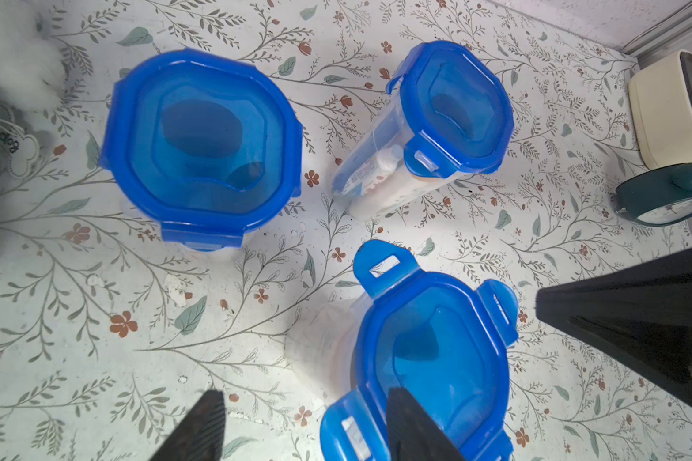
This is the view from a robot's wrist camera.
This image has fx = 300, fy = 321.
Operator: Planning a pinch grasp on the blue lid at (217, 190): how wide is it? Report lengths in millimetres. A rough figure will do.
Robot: 85 mm
